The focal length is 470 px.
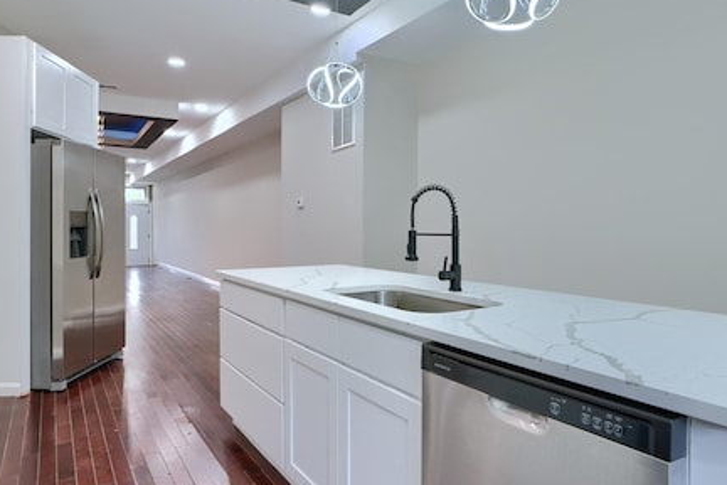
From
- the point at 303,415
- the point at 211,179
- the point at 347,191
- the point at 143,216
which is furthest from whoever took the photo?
the point at 143,216

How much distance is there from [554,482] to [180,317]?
219 inches

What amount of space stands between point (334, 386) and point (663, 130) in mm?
2219

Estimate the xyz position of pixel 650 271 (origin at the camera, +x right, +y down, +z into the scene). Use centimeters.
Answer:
(157, 16, 265)

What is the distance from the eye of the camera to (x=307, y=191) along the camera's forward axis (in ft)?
15.9

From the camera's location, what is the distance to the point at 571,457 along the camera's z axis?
99 centimetres

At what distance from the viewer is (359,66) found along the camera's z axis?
3953 mm

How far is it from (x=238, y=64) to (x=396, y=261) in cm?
270

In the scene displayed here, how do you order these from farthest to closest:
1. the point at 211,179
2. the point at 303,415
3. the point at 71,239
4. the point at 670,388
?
the point at 211,179, the point at 71,239, the point at 303,415, the point at 670,388

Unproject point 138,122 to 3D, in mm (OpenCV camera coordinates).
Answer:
(-3708, -1990, 7640)

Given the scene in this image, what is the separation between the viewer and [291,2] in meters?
3.48

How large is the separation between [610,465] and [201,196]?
989 centimetres

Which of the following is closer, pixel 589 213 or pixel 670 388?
pixel 670 388

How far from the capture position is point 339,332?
1.70 meters

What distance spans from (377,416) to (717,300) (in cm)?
192

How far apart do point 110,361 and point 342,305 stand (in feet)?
11.0

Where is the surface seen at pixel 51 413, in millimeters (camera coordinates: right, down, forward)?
(-1987, 1079, 3001)

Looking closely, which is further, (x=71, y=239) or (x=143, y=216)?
(x=143, y=216)

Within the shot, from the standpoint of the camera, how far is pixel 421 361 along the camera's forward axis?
1.35m

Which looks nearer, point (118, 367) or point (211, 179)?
point (118, 367)

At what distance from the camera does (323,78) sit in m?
2.85

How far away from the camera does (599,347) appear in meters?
1.11

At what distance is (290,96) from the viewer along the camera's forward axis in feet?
16.2
